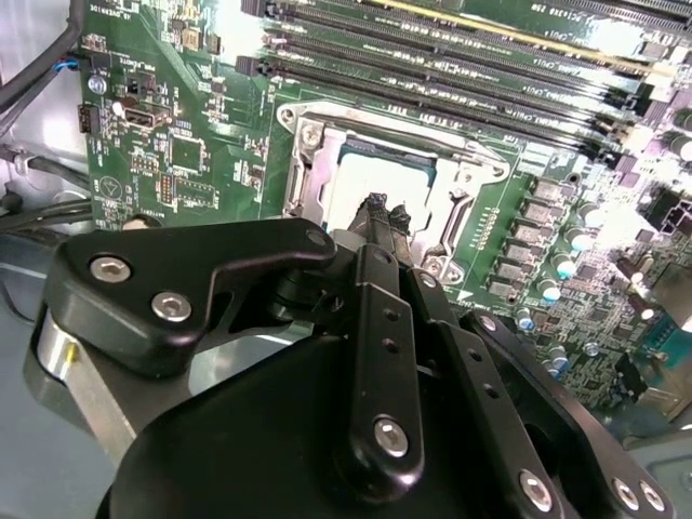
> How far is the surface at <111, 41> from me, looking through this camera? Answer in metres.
about 0.182 m
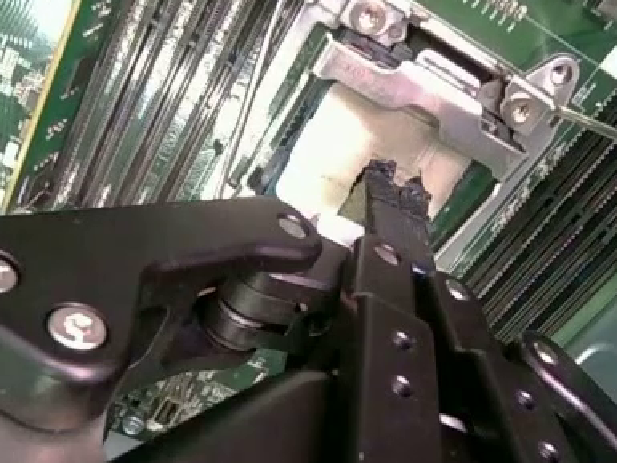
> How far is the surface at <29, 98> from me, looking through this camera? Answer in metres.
about 0.175 m
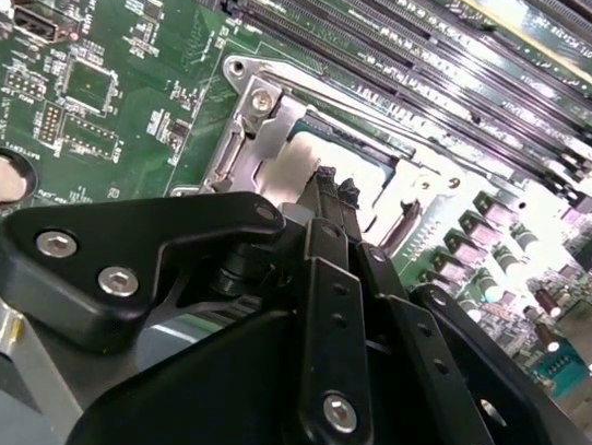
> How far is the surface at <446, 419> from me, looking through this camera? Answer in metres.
about 0.069 m
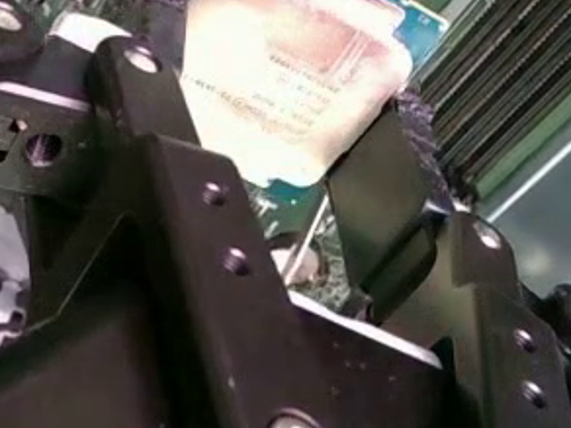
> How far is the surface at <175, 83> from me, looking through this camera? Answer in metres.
about 0.108 m
